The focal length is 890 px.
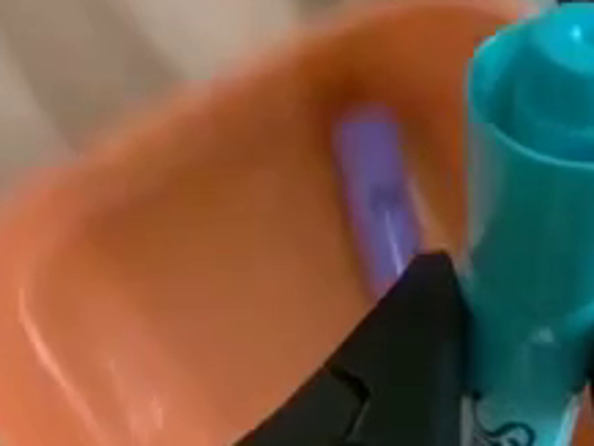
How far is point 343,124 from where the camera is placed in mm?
246

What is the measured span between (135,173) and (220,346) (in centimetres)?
5.4

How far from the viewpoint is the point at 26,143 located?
0.238 m

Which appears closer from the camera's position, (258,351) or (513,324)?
(513,324)

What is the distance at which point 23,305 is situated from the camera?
240 millimetres

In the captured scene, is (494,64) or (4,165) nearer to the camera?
(494,64)

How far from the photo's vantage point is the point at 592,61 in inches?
2.61

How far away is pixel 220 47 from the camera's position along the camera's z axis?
25.0cm

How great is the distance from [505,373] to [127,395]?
0.177 m

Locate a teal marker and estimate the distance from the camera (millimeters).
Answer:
[546,233], 75 millimeters

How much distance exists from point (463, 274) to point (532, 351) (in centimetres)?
1.0

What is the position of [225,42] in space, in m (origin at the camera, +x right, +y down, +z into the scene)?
(-0.019, -0.051, 0.250)

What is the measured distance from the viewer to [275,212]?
254mm

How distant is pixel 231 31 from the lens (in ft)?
0.821

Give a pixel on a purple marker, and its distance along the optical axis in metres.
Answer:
(370, 184), 0.246 metres

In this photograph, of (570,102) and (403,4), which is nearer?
(570,102)

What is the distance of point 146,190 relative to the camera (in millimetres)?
244

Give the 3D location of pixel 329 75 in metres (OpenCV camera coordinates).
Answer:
(0.009, -0.040, 0.237)
